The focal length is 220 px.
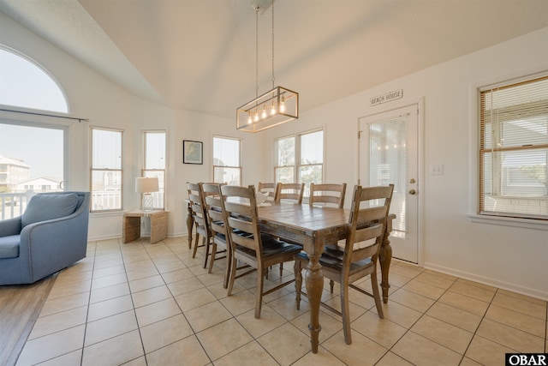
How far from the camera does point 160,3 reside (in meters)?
2.50

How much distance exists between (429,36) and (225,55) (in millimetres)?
2651

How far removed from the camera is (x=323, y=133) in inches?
156

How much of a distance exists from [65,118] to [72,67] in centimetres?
89

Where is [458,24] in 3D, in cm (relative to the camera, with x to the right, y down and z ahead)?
(186, -160, 217)

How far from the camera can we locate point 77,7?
2.43 meters

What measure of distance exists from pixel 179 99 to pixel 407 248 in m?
4.41

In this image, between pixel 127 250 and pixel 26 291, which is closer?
pixel 26 291

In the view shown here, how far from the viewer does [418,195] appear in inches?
108

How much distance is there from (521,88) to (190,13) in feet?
12.2

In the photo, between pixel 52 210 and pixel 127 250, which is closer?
pixel 52 210

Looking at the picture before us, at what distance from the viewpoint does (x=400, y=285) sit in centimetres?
225

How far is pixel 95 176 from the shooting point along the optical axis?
13.1ft

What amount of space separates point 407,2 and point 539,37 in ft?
4.04

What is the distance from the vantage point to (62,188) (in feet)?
12.1

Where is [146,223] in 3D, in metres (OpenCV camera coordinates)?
(-2.49, 0.79, 4.21)

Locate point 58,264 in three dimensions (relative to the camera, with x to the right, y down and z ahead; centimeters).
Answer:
(-248, 94, 248)

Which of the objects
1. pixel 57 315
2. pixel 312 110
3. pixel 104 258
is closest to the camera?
pixel 57 315

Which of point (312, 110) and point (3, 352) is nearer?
point (3, 352)

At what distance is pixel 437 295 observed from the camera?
6.75 ft

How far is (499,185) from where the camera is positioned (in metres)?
2.25

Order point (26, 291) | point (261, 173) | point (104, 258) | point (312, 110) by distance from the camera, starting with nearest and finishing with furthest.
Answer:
point (26, 291), point (104, 258), point (312, 110), point (261, 173)

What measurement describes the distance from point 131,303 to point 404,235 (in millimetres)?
3197
